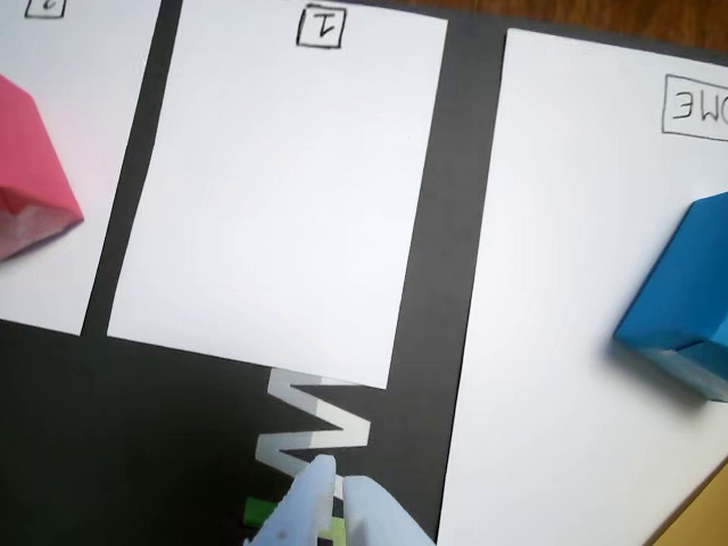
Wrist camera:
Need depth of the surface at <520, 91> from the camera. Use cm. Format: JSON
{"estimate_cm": 17.5}
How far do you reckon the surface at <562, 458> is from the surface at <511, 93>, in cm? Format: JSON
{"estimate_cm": 16.4}
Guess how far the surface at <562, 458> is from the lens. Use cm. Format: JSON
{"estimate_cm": 17.8}
